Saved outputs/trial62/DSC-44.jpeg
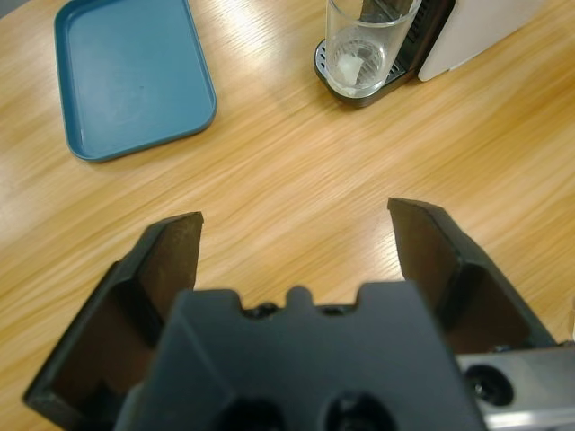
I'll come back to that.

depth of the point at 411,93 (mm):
300
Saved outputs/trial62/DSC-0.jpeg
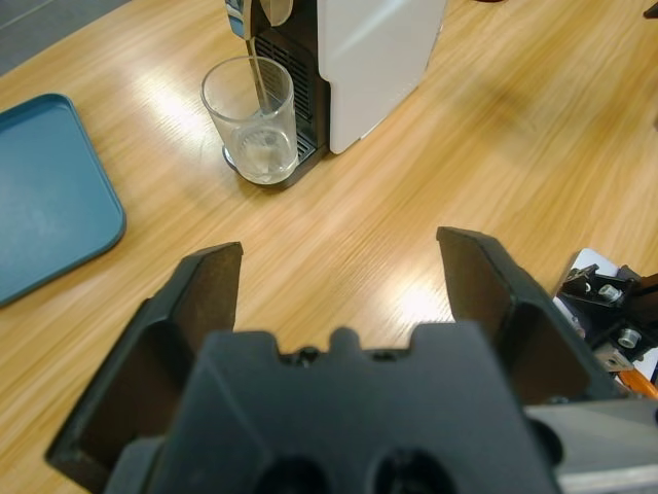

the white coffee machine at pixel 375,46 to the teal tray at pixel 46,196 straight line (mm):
364
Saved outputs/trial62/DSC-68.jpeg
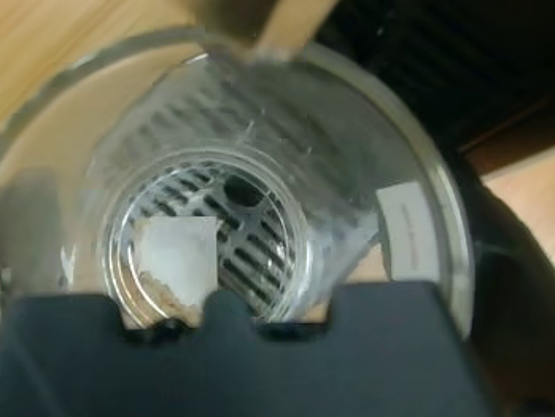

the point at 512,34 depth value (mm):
68
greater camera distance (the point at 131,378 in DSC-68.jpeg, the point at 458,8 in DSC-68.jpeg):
point at 458,8 in DSC-68.jpeg
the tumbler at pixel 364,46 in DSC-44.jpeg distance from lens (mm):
211
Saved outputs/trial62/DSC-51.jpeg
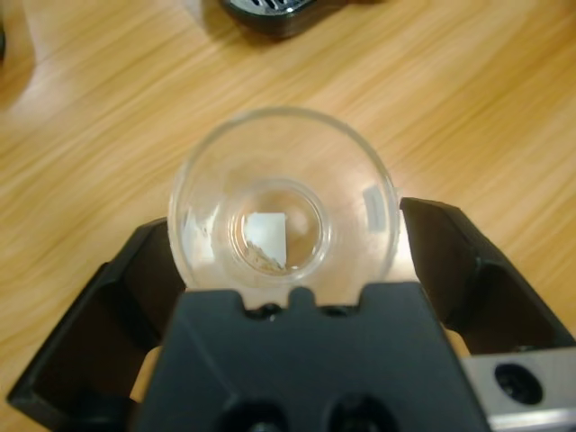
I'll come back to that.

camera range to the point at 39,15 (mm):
148
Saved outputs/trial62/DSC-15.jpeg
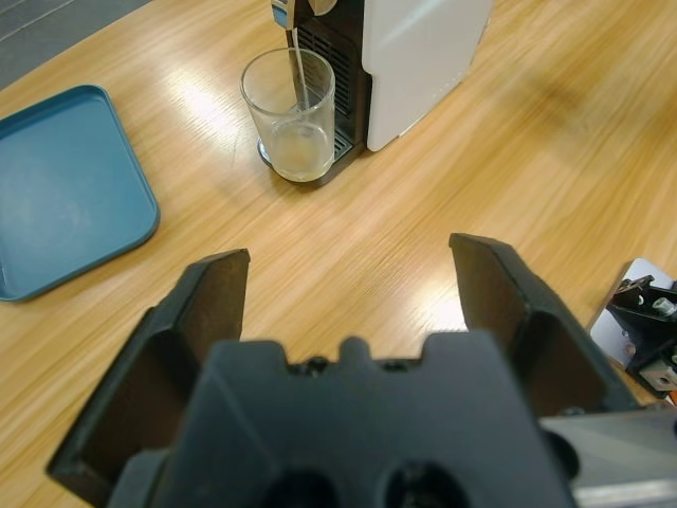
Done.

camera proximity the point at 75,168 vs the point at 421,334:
point at 421,334
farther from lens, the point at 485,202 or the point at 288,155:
point at 485,202
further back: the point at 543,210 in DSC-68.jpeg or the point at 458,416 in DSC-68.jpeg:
point at 543,210 in DSC-68.jpeg
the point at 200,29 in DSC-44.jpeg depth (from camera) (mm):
324
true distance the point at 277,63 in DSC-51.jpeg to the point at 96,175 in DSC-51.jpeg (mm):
126
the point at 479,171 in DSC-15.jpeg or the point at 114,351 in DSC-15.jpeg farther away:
point at 479,171 in DSC-15.jpeg
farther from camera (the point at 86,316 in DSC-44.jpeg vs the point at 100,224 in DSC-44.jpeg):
point at 100,224 in DSC-44.jpeg
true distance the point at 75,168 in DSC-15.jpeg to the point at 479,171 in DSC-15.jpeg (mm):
439
